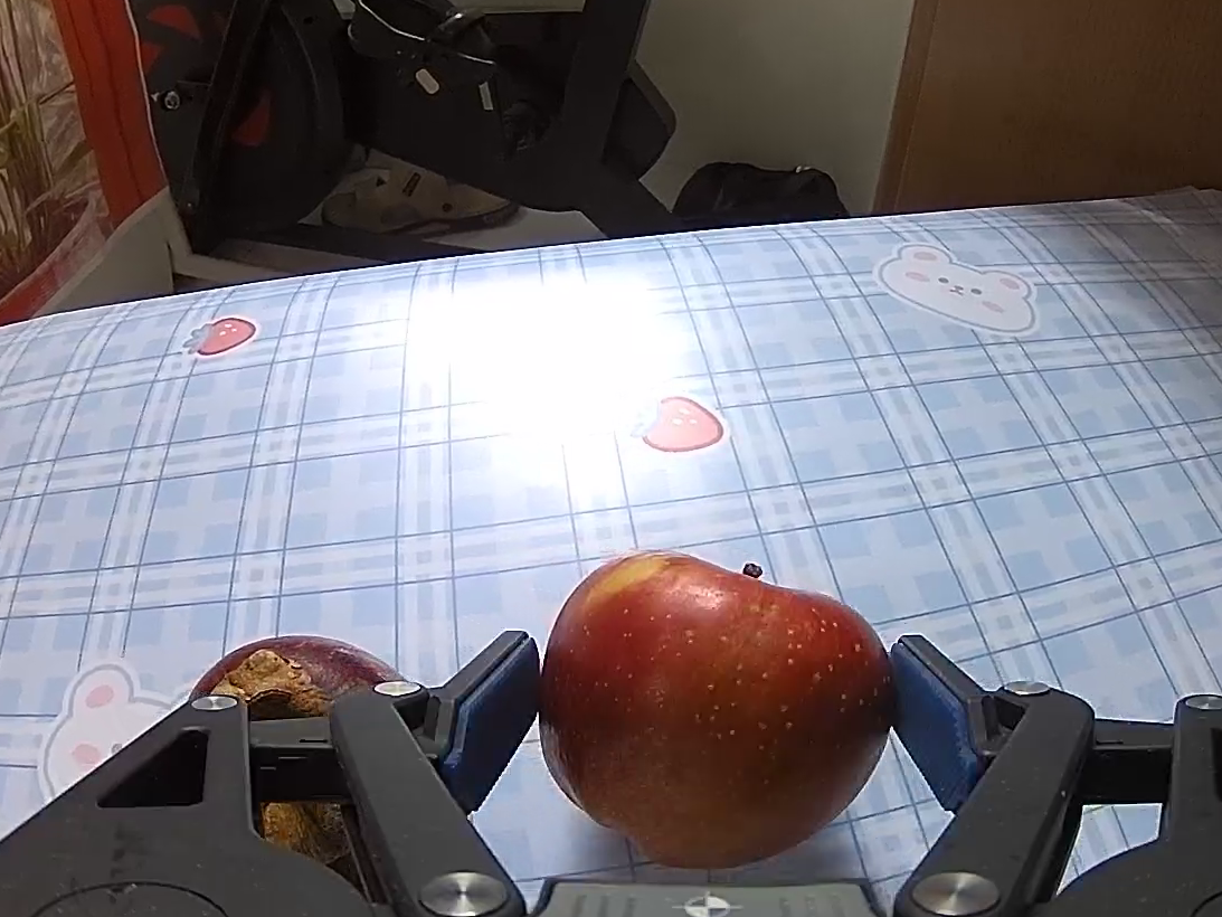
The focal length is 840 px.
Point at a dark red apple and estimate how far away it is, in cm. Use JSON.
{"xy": [716, 715], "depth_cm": 12.6}
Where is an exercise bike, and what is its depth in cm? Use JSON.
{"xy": [293, 43], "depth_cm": 80.6}
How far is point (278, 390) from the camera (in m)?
0.267
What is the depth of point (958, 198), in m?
0.482
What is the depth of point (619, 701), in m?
0.128
